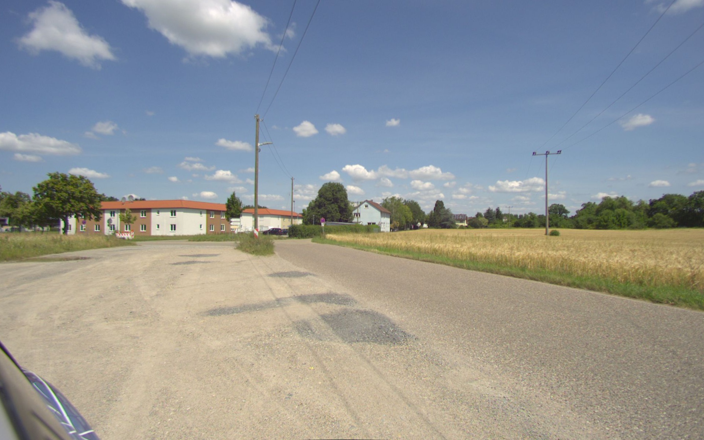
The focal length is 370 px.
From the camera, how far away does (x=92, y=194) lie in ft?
178

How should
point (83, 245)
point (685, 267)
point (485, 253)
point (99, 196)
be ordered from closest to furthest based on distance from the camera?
point (685, 267), point (485, 253), point (83, 245), point (99, 196)

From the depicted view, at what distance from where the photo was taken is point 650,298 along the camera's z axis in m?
6.47

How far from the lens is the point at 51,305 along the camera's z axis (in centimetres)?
723

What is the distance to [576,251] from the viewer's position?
10893mm

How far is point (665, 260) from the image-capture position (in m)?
8.71

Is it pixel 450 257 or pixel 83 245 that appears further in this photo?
pixel 83 245

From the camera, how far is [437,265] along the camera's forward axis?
1309 cm

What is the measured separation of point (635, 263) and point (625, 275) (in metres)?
0.38

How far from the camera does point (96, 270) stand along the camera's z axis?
13838 millimetres

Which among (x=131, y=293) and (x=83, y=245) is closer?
(x=131, y=293)

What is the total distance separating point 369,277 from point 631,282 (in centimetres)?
591

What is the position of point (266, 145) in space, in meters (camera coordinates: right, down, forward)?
(-5.13, -4.54, 23.29)

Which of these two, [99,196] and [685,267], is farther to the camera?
[99,196]

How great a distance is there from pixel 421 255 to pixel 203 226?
70971mm

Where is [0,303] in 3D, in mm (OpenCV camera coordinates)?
(-7279, 1720, 7694)

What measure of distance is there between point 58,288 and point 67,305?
295cm

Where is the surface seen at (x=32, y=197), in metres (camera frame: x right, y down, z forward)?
(-44.67, -2.90, 52.09)

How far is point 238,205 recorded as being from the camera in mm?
51666

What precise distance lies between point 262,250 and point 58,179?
5220 cm

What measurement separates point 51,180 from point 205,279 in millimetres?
59101

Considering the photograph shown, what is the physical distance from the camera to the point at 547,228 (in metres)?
54.9

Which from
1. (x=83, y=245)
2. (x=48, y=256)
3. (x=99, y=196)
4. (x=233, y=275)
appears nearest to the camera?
(x=233, y=275)
